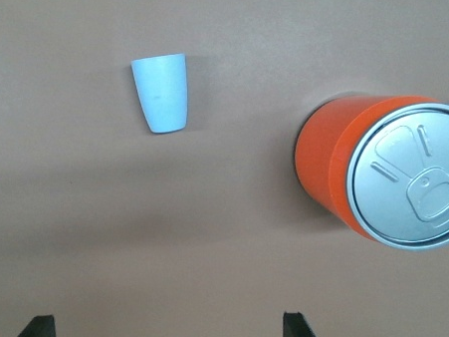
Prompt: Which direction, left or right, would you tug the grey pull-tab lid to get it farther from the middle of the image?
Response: right

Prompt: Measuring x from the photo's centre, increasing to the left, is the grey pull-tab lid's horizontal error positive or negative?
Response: negative

